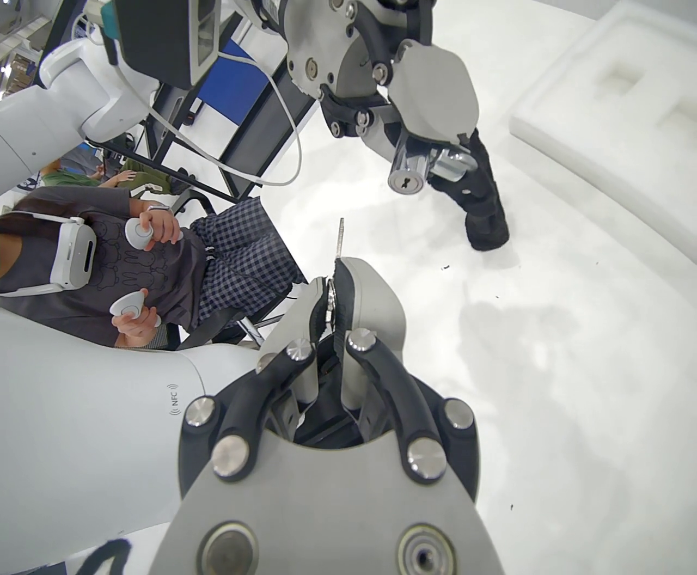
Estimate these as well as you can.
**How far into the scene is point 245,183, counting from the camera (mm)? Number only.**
1095

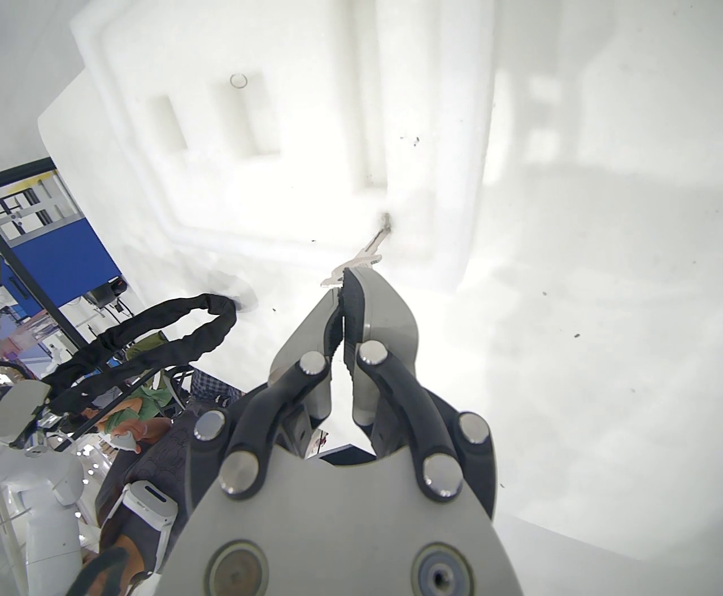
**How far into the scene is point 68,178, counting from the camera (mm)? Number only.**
454

